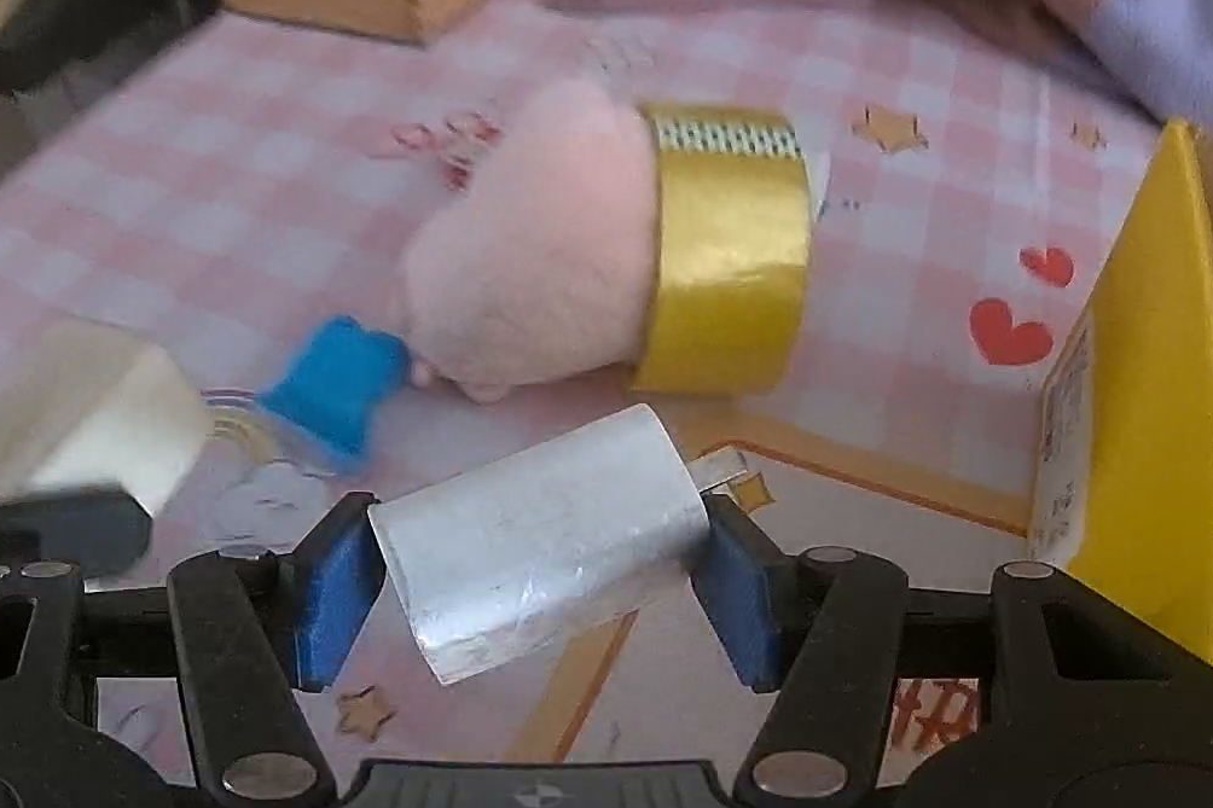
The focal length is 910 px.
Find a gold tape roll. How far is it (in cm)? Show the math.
Pixel: (733, 190)
Edges: (722, 392), (726, 107)
Size in the image = √((726 − 722)² + (392 − 107)²) = 285 px
Real size ≈ 8.3 cm
Distance = focal length × real size / size in the image = 910 × 8.3 / 285 = 26.5 cm
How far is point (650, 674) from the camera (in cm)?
23.1
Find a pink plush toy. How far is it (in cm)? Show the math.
Pixel: (526, 283)
Edges: (526, 383), (532, 98)
Size in the image = √((532 − 526)² + (383 − 98)²) = 285 px
Real size ≈ 8.6 cm
Distance = focal length × real size / size in the image = 910 × 8.6 / 285 = 27.5 cm
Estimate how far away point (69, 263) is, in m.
0.36
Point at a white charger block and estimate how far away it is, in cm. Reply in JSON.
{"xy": [90, 408], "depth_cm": 15.9}
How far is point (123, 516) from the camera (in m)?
0.16
